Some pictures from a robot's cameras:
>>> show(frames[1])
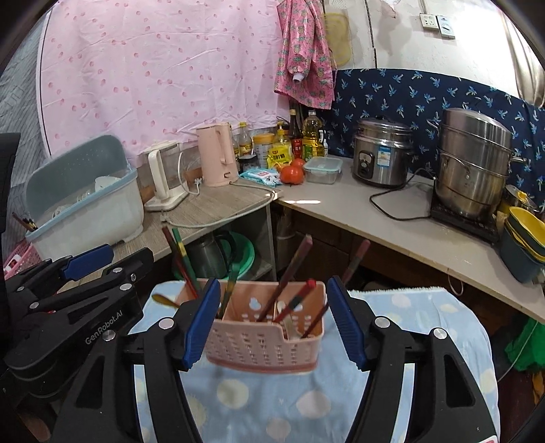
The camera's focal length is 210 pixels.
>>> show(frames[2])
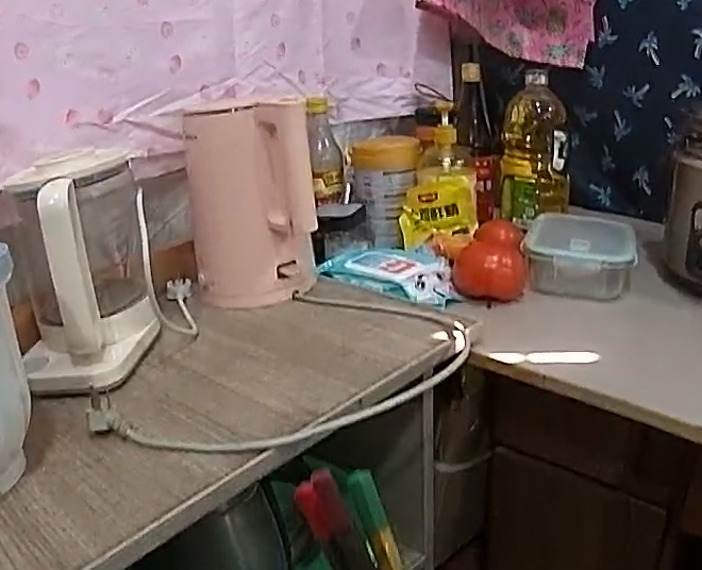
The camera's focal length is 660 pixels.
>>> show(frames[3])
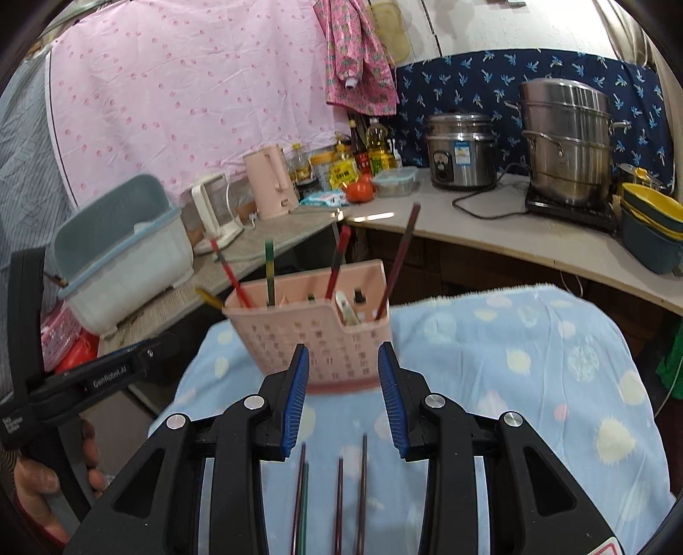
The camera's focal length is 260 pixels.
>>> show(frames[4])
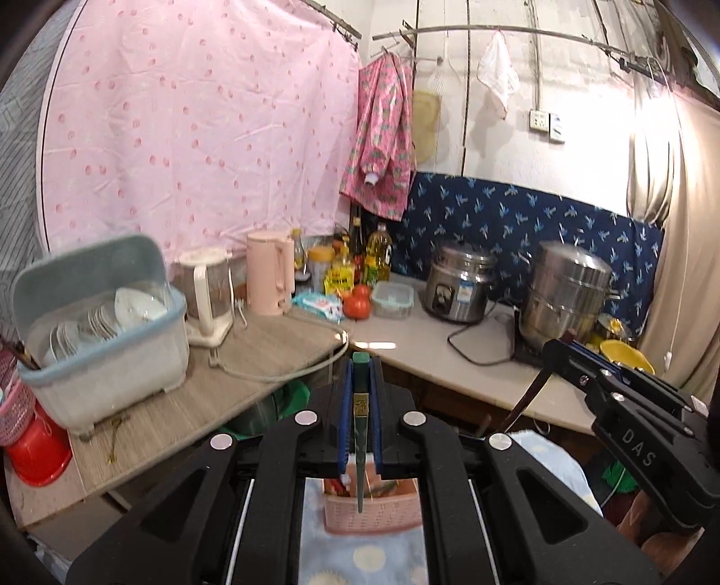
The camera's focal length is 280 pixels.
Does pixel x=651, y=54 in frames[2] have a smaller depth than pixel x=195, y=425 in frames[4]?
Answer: No.
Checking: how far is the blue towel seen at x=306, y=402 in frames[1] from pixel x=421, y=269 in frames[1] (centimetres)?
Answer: 49.4 centimetres.
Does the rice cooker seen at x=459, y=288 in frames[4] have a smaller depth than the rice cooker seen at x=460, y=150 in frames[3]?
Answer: No.
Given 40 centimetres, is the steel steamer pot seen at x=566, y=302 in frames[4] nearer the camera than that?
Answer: No.
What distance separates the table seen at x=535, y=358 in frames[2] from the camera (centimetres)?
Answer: 67.3 centimetres.
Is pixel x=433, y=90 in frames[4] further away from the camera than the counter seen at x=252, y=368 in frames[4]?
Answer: Yes.
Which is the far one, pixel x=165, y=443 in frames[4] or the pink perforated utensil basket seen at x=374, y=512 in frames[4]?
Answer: Pixel x=165, y=443 in frames[4].
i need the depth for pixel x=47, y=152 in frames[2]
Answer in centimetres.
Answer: 68.8 centimetres.
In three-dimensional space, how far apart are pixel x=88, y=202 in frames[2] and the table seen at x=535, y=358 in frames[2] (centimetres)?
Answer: 48.5 centimetres.
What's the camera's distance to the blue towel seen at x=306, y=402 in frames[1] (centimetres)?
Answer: 22.5 centimetres.
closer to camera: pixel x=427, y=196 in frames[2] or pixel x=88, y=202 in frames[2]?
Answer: Pixel x=88, y=202 in frames[2].
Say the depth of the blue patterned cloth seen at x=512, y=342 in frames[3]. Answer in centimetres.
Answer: 29.4 centimetres.
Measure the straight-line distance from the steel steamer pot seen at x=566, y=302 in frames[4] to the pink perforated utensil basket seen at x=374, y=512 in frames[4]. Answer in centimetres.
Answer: 70.9 centimetres.
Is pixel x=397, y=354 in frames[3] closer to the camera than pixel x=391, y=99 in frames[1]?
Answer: Yes.
